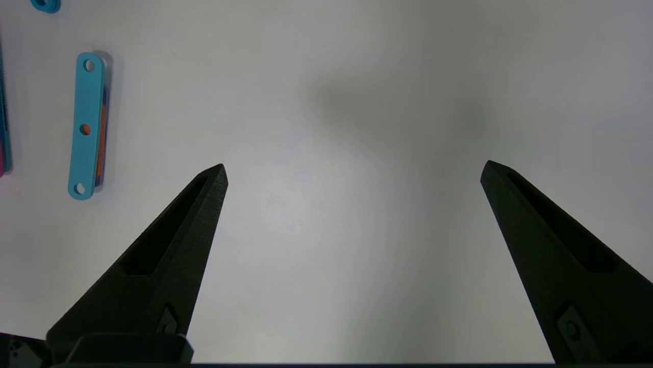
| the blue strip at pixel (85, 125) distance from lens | 26.9 cm. |
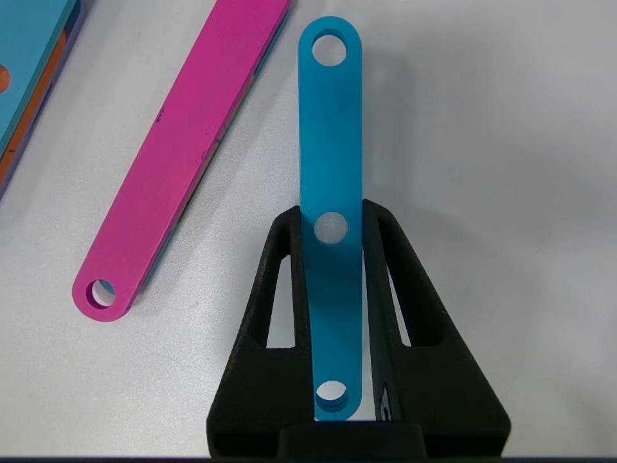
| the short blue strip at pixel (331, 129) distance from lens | 12.5 cm. |
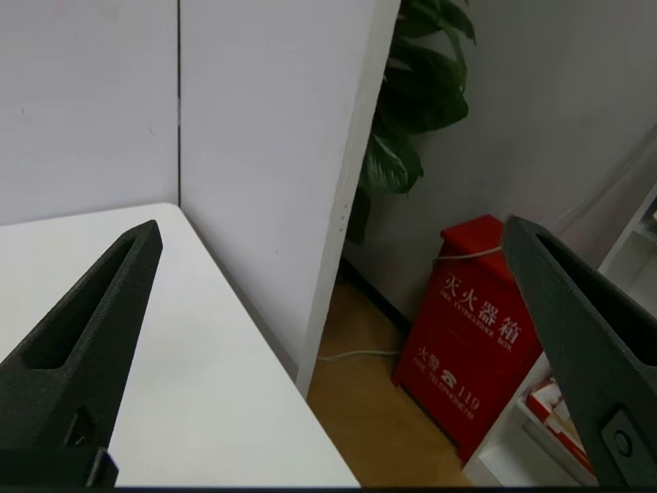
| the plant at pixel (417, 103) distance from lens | 85.4 cm. |
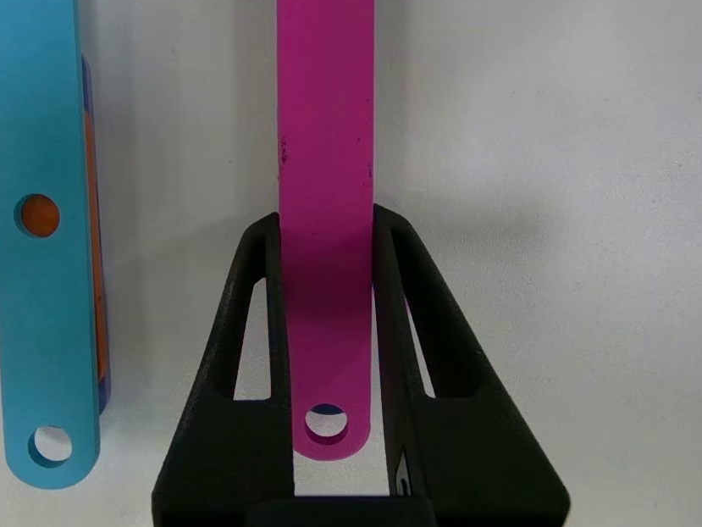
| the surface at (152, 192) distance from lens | 12.1 cm. |
